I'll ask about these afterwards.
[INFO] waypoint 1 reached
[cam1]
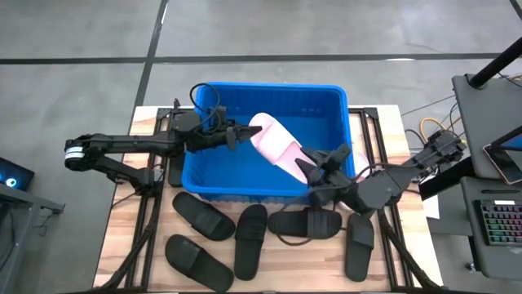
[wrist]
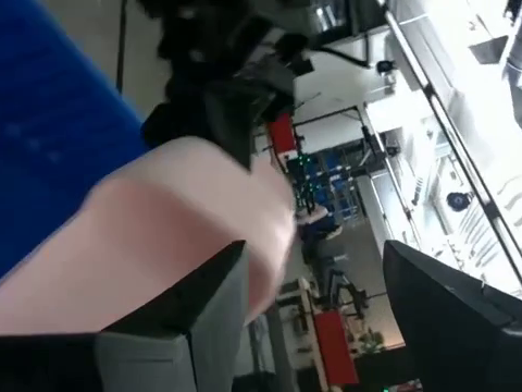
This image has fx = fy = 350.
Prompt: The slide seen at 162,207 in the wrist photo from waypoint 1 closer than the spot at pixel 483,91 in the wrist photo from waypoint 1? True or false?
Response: True.

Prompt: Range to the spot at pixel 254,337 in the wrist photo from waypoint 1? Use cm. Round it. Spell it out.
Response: Three hundred twelve centimetres.

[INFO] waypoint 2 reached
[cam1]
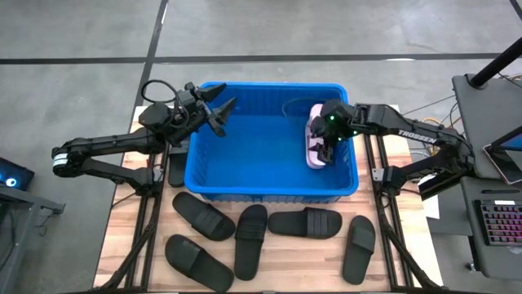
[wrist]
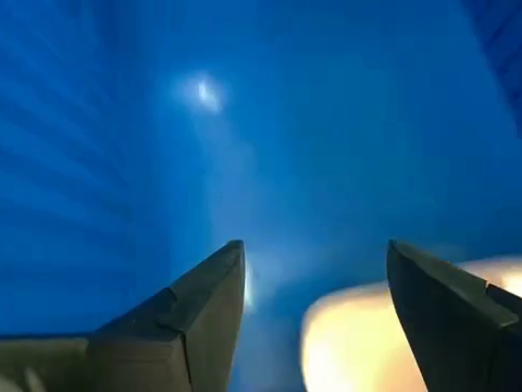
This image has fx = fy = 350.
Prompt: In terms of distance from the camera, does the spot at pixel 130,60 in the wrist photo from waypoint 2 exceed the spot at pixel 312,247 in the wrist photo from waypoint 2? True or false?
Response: True.

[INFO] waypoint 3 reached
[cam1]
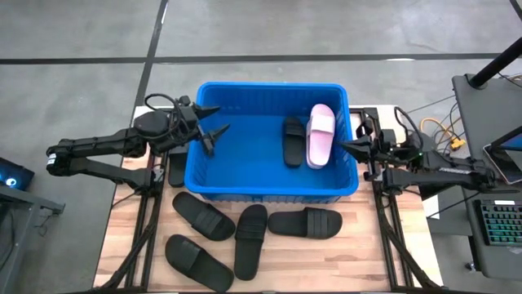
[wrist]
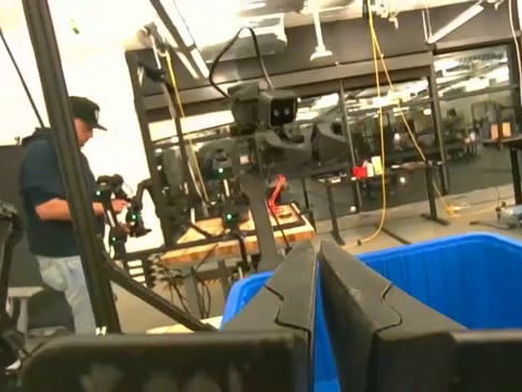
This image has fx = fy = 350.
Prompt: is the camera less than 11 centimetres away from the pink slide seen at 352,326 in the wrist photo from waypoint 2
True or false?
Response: False.

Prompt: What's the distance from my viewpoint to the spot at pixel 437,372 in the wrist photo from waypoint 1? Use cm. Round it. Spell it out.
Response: Seven centimetres.

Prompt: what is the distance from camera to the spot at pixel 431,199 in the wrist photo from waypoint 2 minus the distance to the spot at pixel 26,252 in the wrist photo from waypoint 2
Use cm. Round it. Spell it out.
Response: Eleven centimetres.

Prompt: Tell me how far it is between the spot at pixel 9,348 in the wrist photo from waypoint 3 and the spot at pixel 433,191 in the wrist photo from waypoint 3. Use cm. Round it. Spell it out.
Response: Four hundred eighty-two centimetres.

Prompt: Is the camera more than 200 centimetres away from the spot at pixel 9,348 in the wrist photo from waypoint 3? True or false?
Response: False.

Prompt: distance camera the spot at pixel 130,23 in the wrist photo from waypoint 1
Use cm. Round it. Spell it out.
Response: Three hundred fourteen centimetres.

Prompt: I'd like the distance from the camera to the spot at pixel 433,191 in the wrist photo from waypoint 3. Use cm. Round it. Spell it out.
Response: Four hundred sixty-four centimetres.

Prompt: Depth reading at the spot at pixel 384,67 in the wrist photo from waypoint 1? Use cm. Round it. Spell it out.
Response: Five hundred twenty-three centimetres.

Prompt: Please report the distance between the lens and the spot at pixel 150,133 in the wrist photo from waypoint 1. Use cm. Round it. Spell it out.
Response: Thirty-one centimetres.

